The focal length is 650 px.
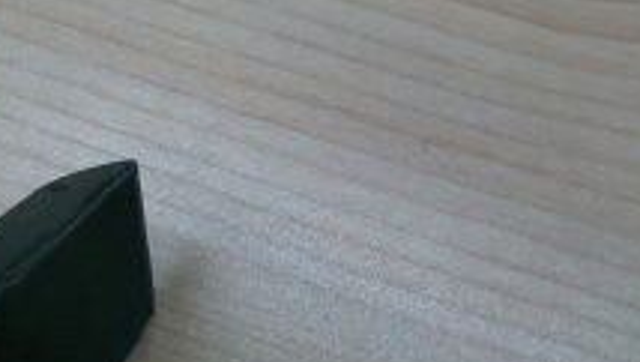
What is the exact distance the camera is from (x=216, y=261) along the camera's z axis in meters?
0.10

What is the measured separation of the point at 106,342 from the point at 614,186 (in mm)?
77

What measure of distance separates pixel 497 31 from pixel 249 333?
0.07 meters

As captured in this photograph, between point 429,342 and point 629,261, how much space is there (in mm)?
33

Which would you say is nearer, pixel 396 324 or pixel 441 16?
pixel 396 324

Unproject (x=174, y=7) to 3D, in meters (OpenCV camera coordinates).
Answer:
(-0.027, -0.033, 0.124)

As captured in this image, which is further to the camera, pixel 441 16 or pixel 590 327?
pixel 441 16

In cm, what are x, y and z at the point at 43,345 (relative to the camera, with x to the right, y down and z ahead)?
(-2.5, 1.5, 6.5)

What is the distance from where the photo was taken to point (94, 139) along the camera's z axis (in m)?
0.12

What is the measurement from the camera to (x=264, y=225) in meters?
0.10

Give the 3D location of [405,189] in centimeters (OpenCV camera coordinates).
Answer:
(1.4, 0.1, 10.5)

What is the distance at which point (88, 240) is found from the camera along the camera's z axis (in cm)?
7.1

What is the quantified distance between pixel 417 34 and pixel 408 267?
43 mm

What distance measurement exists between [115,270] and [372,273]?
0.04m

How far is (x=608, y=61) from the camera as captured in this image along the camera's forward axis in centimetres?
10.9

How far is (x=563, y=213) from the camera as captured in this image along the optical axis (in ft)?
0.33

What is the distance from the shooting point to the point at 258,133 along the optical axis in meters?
0.11

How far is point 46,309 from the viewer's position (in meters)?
0.07

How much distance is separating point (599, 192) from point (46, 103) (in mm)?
95

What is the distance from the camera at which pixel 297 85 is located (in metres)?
0.12
